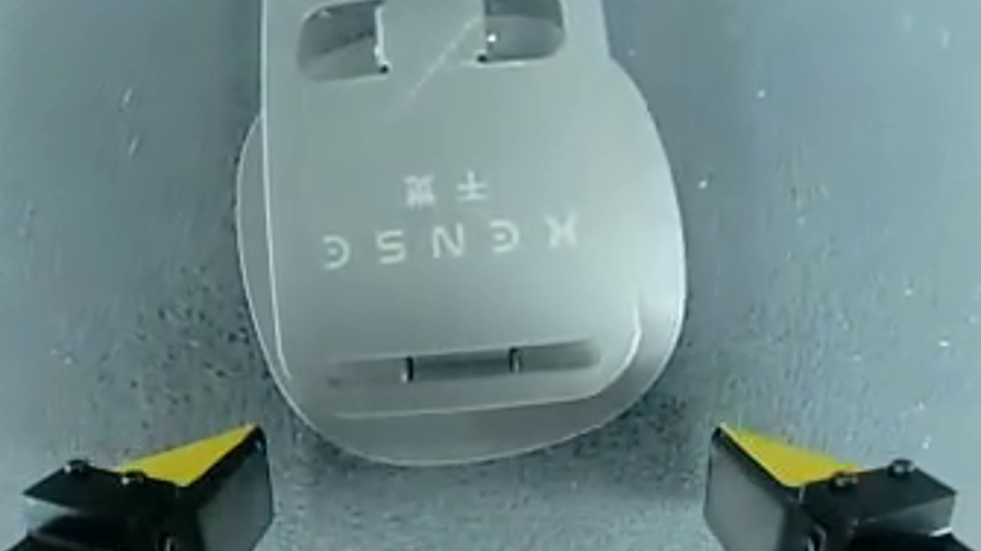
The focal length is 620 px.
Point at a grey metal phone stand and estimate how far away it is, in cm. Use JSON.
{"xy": [461, 221], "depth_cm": 9.7}
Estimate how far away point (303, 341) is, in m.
0.095
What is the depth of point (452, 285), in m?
0.096
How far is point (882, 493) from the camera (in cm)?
6.5
